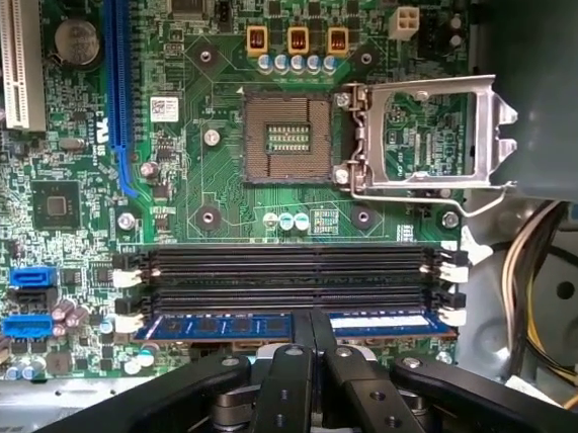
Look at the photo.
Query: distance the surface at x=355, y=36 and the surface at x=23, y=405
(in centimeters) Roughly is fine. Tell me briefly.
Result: Roughly 25 centimeters in a straight line.
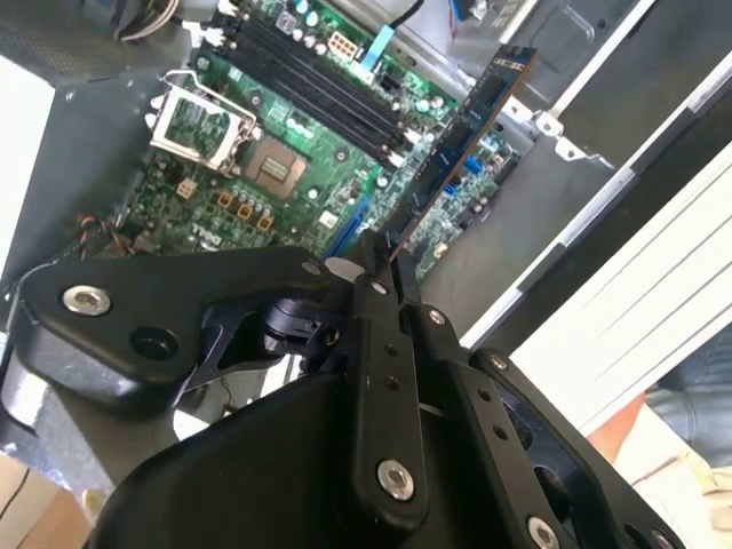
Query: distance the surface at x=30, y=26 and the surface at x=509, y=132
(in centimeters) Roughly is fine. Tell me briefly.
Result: Roughly 31 centimeters in a straight line.
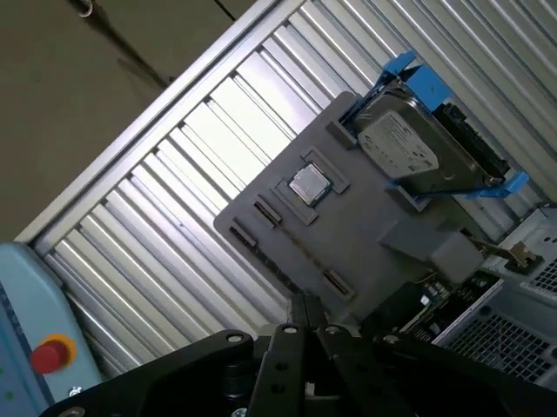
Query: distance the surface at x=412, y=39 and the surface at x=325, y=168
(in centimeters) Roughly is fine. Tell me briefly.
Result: Roughly 17 centimeters in a straight line.
